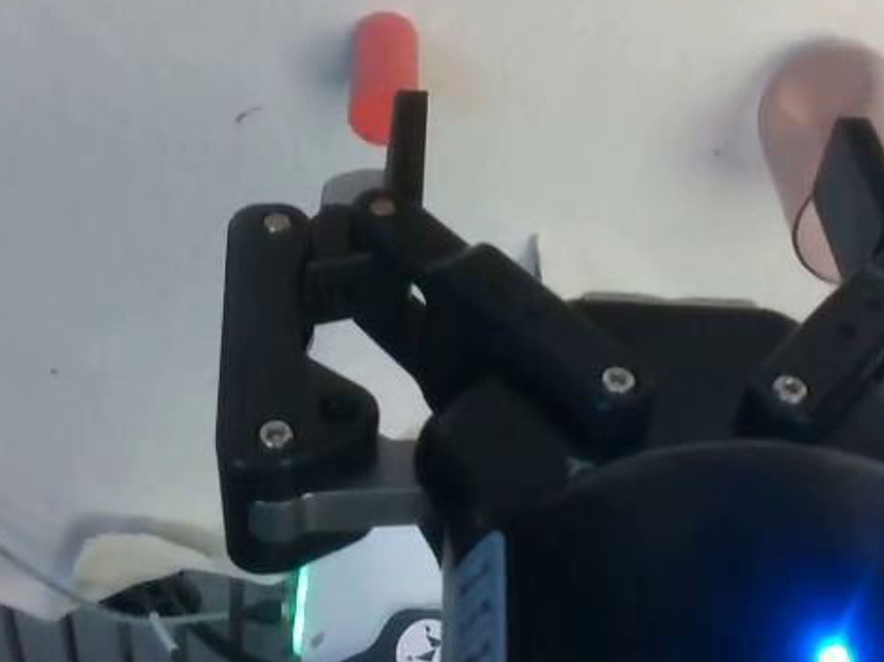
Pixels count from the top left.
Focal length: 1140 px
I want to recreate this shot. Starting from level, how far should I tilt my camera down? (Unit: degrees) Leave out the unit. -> 46
